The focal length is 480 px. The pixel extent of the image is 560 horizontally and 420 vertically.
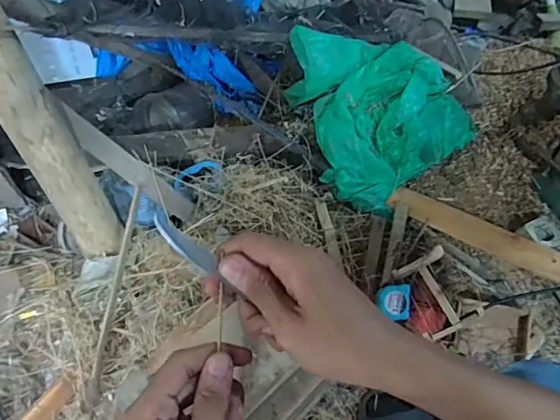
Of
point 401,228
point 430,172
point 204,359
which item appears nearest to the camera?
point 204,359

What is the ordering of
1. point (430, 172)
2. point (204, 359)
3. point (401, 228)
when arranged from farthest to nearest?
point (430, 172)
point (401, 228)
point (204, 359)

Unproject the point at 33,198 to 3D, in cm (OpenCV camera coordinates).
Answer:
(-50.9, -2.3, 99.4)

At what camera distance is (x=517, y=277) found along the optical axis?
34.31 inches

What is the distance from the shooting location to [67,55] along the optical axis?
1.042 m

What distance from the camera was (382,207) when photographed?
36.61 inches

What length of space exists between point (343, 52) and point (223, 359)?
0.767m

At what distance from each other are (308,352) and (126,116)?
920mm

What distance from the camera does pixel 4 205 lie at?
0.976 metres

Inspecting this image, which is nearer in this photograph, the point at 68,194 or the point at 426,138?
the point at 68,194

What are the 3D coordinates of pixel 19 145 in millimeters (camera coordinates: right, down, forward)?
(-399, -99, 737)

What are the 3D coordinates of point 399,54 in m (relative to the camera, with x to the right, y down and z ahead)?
(0.236, -0.308, 0.952)

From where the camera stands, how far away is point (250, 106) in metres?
1.007

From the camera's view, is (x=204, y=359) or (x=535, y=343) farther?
(x=535, y=343)

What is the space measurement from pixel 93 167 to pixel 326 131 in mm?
418

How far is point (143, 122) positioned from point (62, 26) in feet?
1.220

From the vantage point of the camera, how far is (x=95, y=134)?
2.809 feet

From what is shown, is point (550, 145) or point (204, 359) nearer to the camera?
point (204, 359)

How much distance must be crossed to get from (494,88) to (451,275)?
0.512 m

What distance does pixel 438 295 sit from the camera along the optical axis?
0.795 meters

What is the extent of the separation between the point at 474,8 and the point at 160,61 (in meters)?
0.873

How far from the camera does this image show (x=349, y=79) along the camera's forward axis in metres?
0.918

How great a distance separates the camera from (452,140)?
937mm
